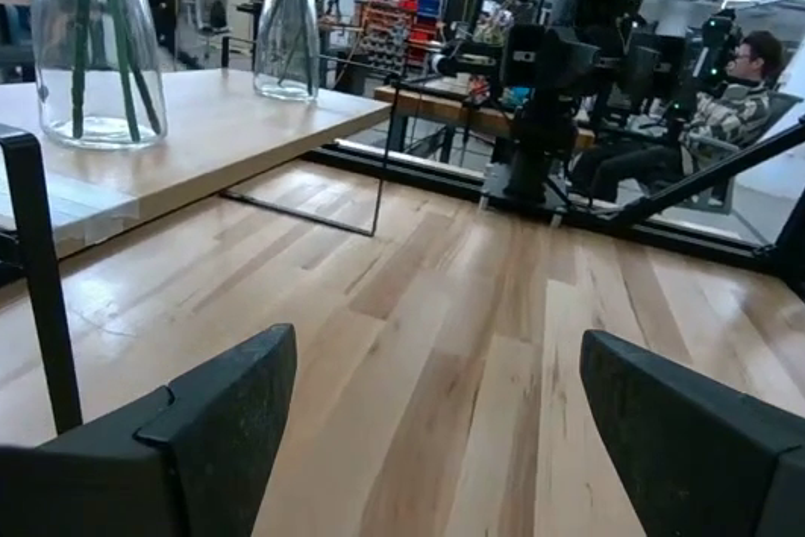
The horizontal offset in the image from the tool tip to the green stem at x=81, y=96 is 16.6 cm left.
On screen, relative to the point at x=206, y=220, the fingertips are lower.
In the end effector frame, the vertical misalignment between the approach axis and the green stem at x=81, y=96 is 5.3 cm up.
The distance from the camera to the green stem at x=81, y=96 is 23.5 cm.
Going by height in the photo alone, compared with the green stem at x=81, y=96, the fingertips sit lower.
